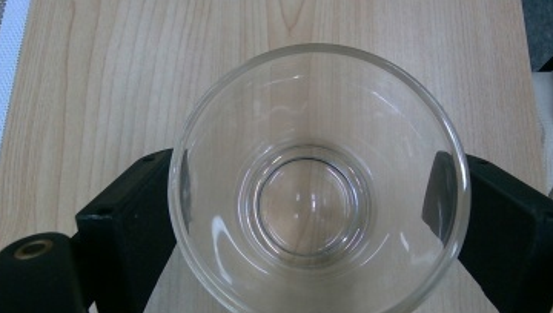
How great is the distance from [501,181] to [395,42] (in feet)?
0.41

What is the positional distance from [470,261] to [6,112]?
0.23 metres

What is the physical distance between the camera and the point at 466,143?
166 millimetres

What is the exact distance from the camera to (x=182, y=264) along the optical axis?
0.16 m

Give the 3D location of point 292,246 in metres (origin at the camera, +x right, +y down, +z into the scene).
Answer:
(0.007, 0.041, 0.152)

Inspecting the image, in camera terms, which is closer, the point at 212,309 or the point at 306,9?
the point at 212,309

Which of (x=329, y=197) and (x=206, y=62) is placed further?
(x=206, y=62)

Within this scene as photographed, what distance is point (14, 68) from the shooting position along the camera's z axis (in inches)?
7.53

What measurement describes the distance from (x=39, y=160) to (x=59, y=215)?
3.3 cm

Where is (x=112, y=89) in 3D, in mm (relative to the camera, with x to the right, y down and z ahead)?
(-91, -37, 185)

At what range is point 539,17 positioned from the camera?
91.0 centimetres

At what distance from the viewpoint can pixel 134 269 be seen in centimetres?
7.1

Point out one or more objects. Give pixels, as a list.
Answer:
- clear glass bowl (318,194)

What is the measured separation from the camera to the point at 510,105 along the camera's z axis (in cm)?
17.0

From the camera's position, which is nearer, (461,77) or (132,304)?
(132,304)

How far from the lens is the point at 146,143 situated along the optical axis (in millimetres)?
176

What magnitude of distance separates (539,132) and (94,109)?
234 mm

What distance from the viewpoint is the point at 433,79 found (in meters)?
0.17
